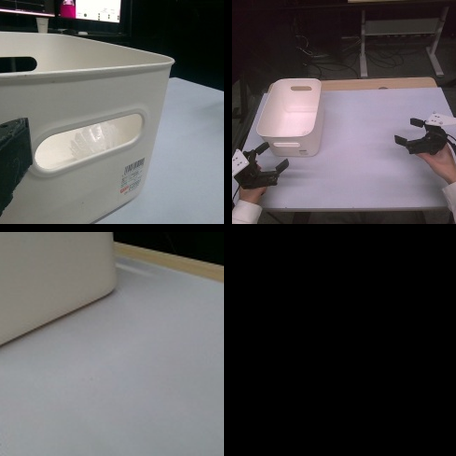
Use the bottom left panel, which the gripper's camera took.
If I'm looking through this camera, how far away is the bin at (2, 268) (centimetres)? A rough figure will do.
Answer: 32 cm
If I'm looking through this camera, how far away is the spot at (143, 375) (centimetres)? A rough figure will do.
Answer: 28 cm
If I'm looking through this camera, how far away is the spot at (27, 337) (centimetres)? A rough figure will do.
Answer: 36 cm
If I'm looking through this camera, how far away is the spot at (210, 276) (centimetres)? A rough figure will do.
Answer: 48 cm
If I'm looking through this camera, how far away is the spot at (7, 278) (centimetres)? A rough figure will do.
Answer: 32 cm
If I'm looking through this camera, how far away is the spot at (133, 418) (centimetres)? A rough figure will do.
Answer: 24 cm
